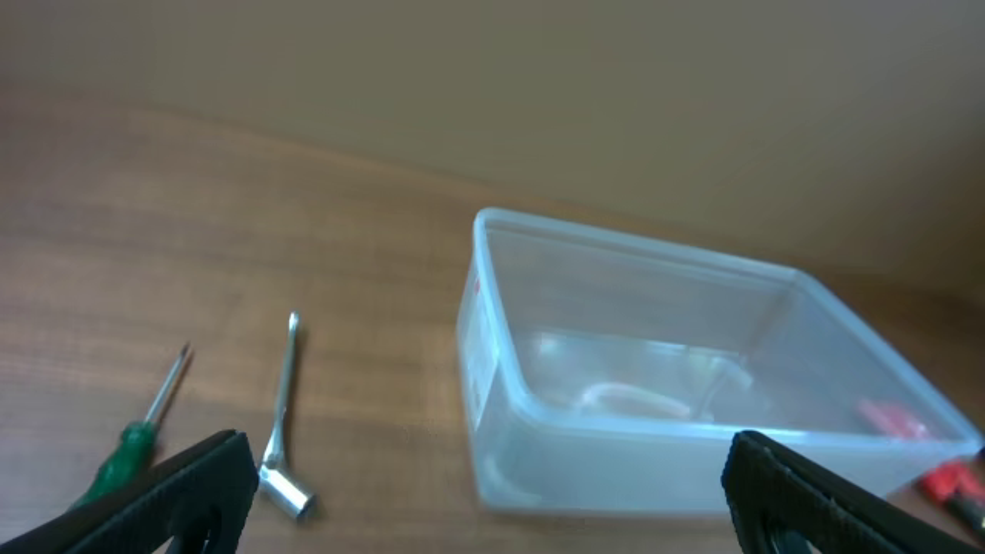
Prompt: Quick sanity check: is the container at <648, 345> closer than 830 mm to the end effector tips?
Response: Yes.

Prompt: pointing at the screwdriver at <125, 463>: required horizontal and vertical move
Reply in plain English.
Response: Getting the TCP in line with the screwdriver at <125, 463> takes 175 mm left and 111 mm down.

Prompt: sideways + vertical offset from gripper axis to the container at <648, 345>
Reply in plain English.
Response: In the gripper's own frame, pointing the fingers straight at the container at <648, 345> calls for a shift of 141 mm right and 183 mm down.

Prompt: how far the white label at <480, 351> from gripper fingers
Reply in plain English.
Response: The Euclidean distance from the gripper fingertips to the white label at <480, 351> is 208 mm.

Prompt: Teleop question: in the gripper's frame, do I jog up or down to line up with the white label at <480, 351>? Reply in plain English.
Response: In the end effector's frame, pointing straight at the white label at <480, 351> requires the gripper to move down.

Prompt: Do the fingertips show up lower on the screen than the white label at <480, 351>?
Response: Yes.

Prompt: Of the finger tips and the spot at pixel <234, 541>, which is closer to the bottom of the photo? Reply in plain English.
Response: The spot at pixel <234, 541> is nearer the bottom of the photo than the finger tips.

